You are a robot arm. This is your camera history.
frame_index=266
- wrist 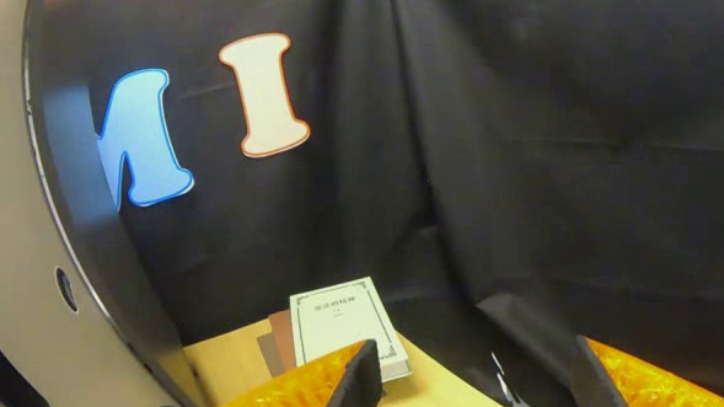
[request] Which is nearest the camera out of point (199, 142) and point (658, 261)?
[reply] point (658, 261)
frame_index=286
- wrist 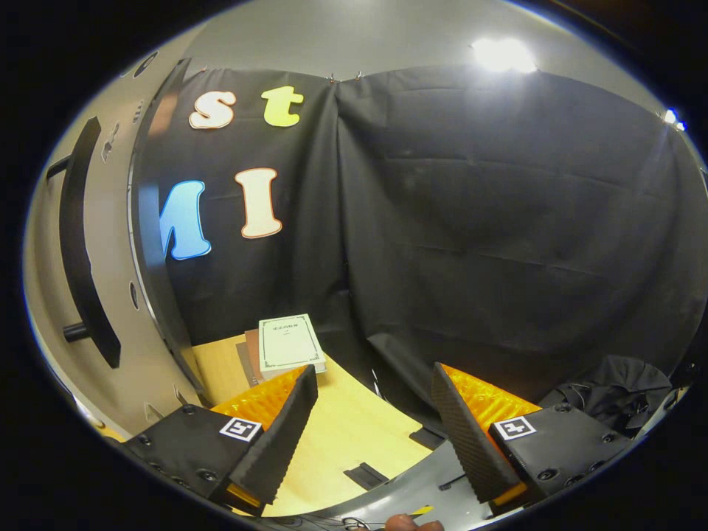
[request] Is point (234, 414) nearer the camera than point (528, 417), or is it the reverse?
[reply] point (528, 417)
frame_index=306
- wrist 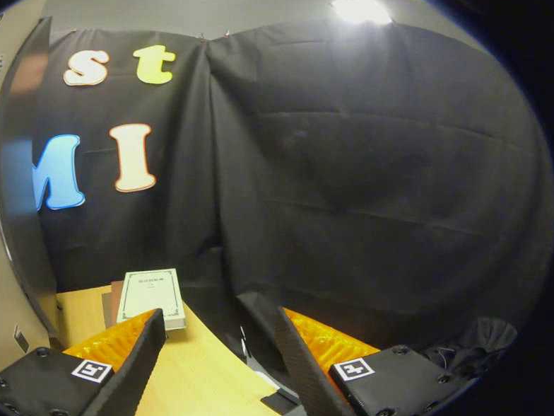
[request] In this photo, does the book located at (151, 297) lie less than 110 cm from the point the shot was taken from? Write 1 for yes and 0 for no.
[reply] 1
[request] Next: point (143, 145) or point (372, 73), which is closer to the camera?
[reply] point (372, 73)
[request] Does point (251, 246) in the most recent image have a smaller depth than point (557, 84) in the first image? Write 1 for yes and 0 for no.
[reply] 0
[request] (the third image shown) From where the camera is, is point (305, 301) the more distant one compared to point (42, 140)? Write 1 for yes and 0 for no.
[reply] 1
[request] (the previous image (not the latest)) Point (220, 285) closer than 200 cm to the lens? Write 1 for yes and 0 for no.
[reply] 1
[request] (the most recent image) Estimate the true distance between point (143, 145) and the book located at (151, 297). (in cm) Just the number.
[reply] 62.1
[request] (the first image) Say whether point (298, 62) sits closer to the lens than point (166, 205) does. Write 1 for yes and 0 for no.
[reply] 0
